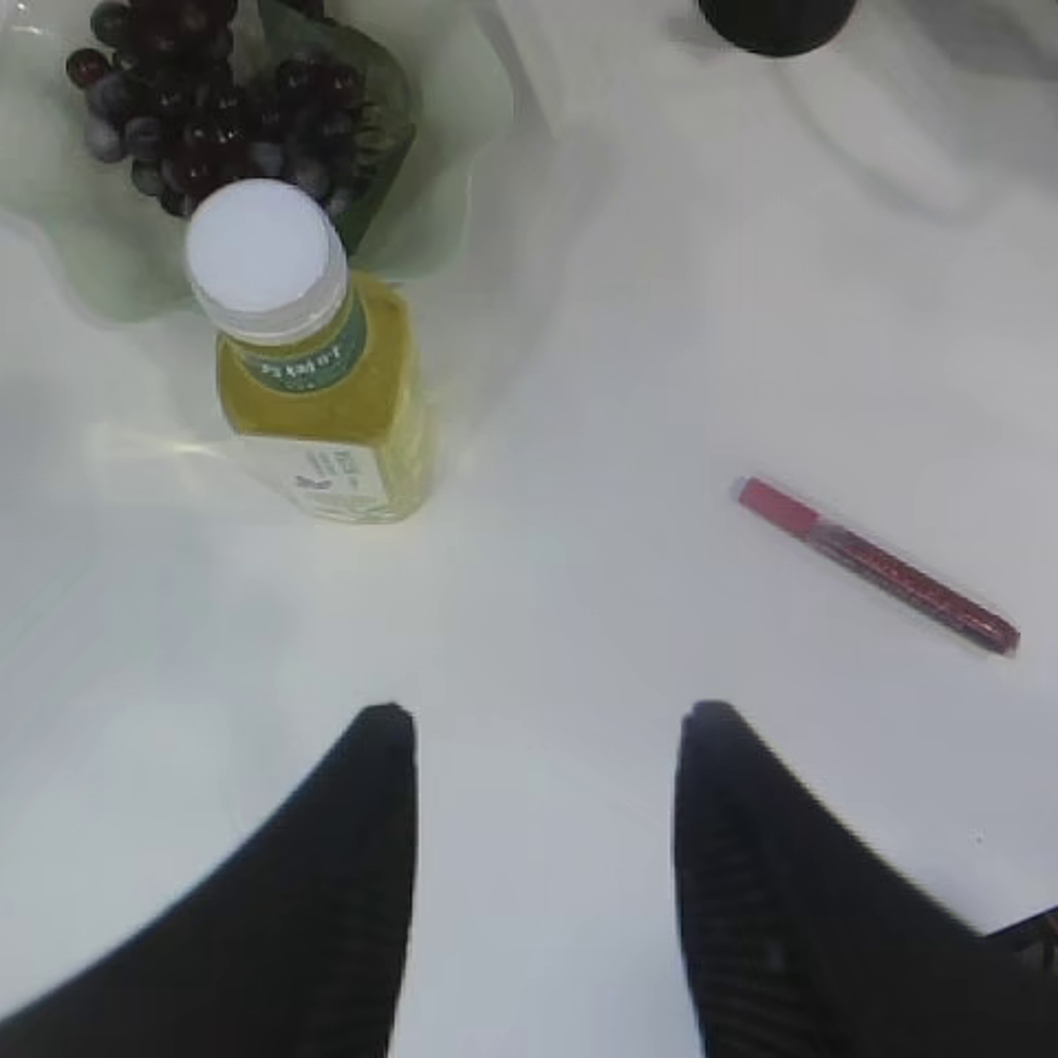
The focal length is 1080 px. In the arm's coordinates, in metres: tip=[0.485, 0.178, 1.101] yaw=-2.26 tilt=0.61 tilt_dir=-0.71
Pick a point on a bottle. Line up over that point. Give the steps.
Bottle: at (318, 362)
Where the gripper would land: (524, 761)
Offset right in the image ≈ -0.062 m
Offset up in the image ≈ 0.113 m
Image right, in the arm's axes = (cos(yaw), sin(yaw)) = (cos(-2.26), sin(-2.26)) = (-0.636, -0.772)
Image up, in the arm's axes = (-sin(yaw), cos(yaw)) = (0.772, -0.636)
Move = offset right × image right + offset up × image up = -0.062 × (-0.636, -0.772) + 0.113 × (0.772, -0.636) = (0.127, -0.024) m
Goal = tip + move = (0.485, 0.178) + (0.127, -0.024) = (0.612, 0.154) m
Distance to move = √(0.127² + (-0.024)²) = 0.129 m
Lined up before the move (within 0.02 m)? 0.129 ≥ 0.02, so no
